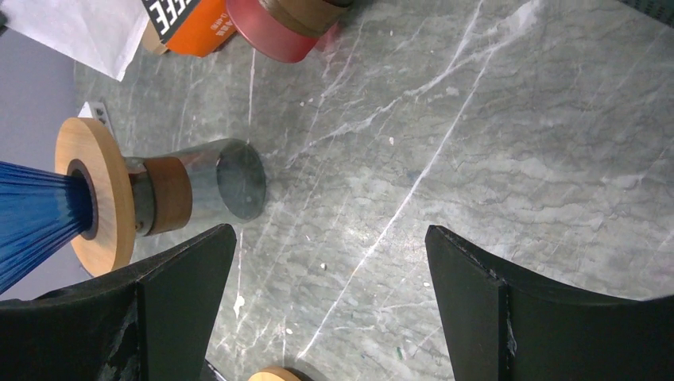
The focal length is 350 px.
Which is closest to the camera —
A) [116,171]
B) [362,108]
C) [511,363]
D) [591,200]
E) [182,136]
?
[511,363]

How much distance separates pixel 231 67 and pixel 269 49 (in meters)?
0.13

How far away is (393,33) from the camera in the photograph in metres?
0.24

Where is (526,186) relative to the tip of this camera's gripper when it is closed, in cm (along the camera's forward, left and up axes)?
(5.4, -11.5, 2.0)

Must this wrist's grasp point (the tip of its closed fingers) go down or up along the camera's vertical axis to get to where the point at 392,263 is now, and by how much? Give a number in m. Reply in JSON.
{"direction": "down", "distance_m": 0.039}

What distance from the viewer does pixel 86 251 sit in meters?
0.26

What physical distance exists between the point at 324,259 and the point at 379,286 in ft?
0.19

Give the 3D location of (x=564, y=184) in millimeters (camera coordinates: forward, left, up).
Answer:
(192, -124, 2)

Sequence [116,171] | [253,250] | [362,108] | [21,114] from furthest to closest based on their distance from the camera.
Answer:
[21,114] → [253,250] → [362,108] → [116,171]

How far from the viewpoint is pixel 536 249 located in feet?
0.67

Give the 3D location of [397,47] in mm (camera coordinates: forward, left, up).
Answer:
(241, -38, 99)

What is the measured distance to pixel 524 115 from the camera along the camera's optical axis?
199 millimetres

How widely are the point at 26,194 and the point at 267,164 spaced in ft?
0.58

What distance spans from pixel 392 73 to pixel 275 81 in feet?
0.40

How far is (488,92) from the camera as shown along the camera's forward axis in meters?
0.21

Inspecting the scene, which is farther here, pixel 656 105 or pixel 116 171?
pixel 116 171

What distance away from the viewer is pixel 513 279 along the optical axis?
0.08 meters

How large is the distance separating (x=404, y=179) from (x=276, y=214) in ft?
0.47

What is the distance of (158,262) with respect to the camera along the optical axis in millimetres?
98

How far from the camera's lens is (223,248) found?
0.14m

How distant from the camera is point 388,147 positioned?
256mm

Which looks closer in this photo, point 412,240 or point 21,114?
point 412,240

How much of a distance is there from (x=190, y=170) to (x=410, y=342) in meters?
0.23

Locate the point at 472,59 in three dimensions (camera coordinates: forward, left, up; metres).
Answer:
(0.212, -0.080, 0.080)

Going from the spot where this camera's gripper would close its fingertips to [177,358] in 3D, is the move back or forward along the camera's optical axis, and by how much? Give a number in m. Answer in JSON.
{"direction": "back", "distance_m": 0.050}

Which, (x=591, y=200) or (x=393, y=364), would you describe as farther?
(x=393, y=364)

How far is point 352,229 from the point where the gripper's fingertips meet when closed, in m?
0.14
